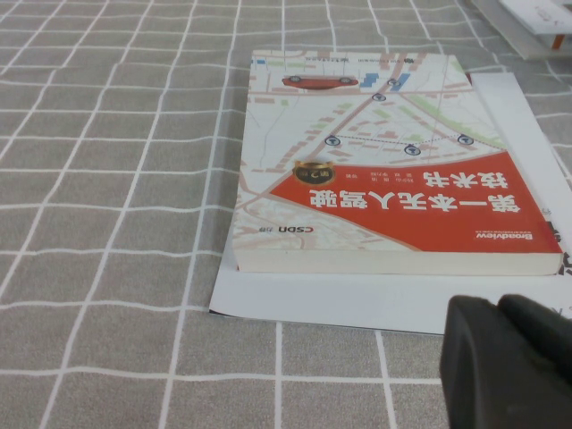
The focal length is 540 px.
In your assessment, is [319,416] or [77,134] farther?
[77,134]

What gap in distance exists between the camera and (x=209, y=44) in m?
0.52

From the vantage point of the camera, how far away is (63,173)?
374 mm

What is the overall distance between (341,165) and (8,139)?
9.99 inches

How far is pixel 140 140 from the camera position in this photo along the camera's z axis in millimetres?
400

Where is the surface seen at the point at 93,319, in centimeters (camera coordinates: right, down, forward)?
(-9.9, 5.1, 27.8)

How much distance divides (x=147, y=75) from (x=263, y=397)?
13.07 inches

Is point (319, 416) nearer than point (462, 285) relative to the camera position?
Yes

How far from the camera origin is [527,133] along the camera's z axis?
38.0cm

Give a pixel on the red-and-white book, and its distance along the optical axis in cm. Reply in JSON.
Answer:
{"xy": [385, 171], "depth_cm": 32.9}

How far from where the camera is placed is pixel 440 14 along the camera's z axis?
547mm

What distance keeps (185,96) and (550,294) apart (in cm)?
30.9

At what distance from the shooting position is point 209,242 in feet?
1.03

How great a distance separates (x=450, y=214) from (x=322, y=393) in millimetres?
121

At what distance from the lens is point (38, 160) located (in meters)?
0.39

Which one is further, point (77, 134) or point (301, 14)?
point (301, 14)

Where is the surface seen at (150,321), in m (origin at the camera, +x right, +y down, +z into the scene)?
(-0.069, 0.051, 0.275)

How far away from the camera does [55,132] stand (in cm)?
41.4
